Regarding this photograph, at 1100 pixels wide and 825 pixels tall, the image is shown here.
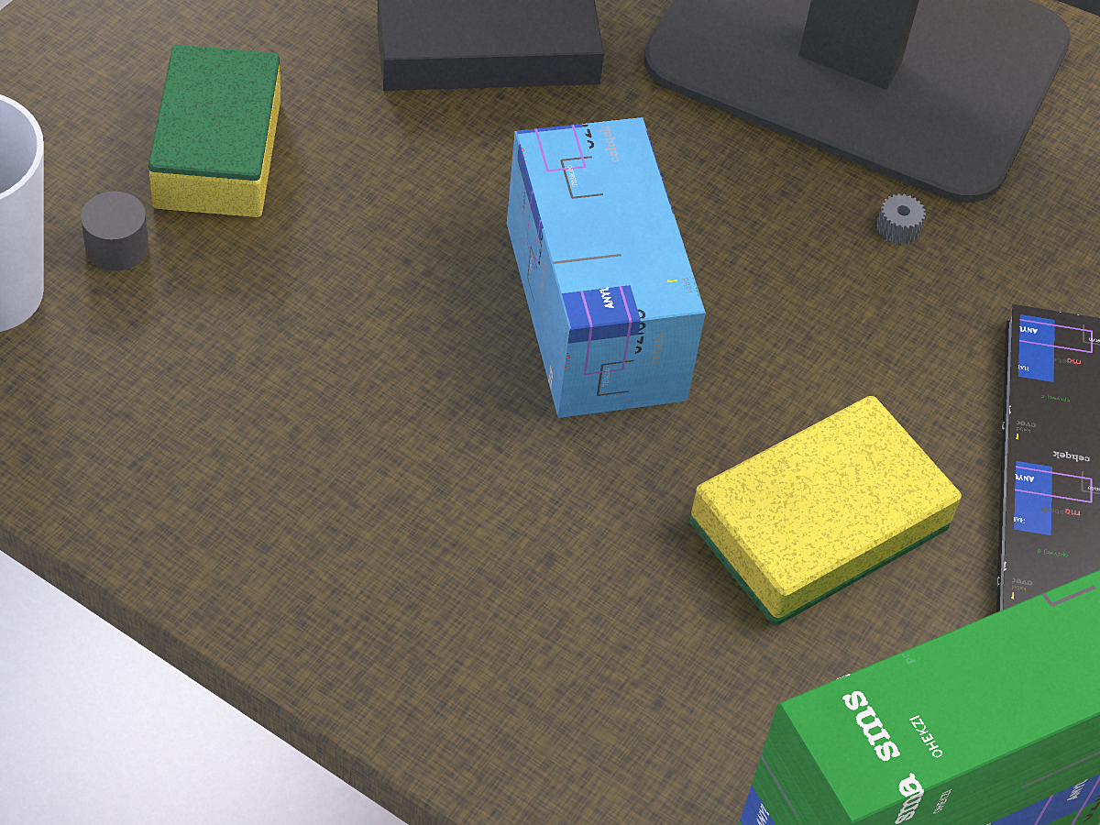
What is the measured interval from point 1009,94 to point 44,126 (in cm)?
54.8

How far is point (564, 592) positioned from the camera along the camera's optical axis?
3.589 ft

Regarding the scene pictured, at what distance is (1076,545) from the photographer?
1.114 metres

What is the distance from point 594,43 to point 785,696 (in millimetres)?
412

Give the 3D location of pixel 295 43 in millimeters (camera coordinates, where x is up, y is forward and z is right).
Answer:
(212, 1298, -146)

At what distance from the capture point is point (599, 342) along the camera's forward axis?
110.9 cm

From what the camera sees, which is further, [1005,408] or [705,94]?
[705,94]

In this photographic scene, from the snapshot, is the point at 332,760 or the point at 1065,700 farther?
the point at 332,760

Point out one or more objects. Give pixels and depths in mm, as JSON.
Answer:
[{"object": "sponge", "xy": [823, 509], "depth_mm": 1097}]

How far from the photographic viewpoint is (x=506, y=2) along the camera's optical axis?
1293 millimetres

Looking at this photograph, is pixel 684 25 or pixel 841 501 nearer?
pixel 841 501

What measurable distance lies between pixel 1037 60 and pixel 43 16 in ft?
1.893

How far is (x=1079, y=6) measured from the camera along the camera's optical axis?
1.226m

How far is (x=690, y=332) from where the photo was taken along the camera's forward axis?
111.8cm

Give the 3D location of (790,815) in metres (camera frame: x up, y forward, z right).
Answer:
(-0.158, 0.883, 0.094)

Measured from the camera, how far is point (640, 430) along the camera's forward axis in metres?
1.154

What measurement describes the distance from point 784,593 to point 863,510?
0.064m

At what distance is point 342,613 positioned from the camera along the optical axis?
3.536 feet
